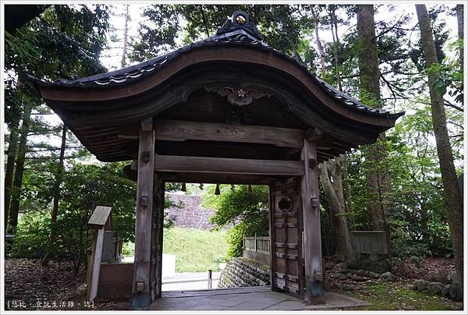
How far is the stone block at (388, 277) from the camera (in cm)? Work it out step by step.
Edge pixels: (379, 277), (395, 277)
Actual span ≈ 36.9 cm
Apparent span = 395 - 379 = 16 px
Focal length ≈ 310 px
Depth = focal length × actual span / apparent span = 310 × 36.9 / 16 = 714.9 cm
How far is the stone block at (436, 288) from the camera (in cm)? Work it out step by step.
Edge pixels: (427, 287), (443, 287)
Actual span ≈ 30.8 cm
Apparent span = 443 - 427 = 16 px
Depth = focal length × actual span / apparent span = 310 × 30.8 / 16 = 596.8 cm
